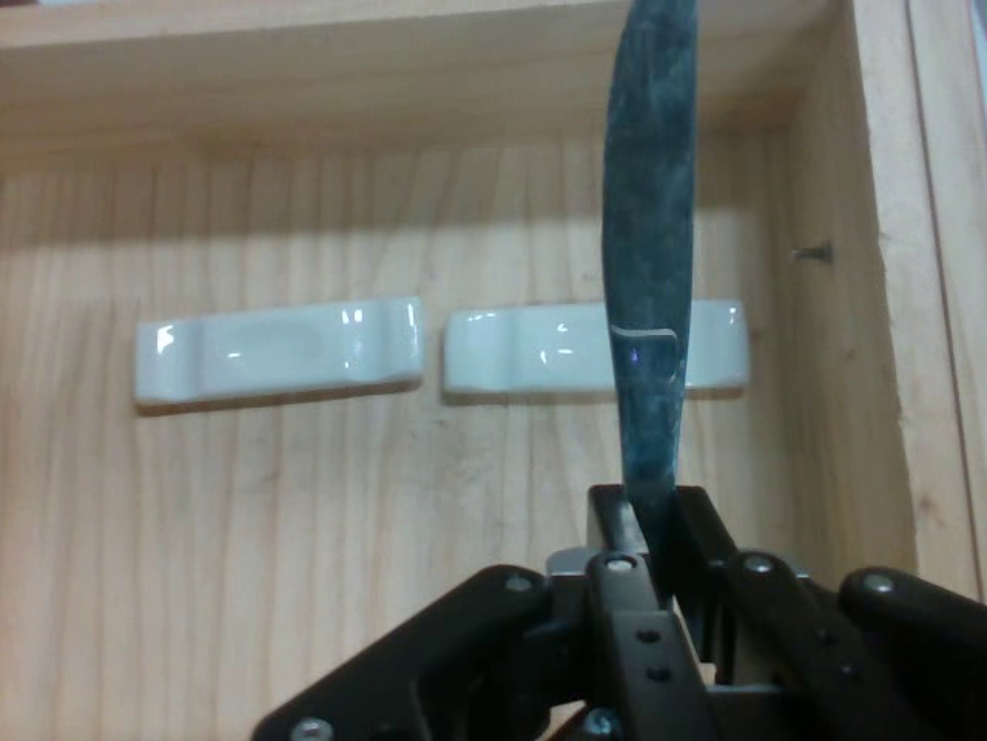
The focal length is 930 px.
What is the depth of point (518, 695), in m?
0.129
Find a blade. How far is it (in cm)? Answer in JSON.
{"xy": [650, 155], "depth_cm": 15.8}
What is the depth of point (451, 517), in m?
0.350
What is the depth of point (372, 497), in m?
0.355
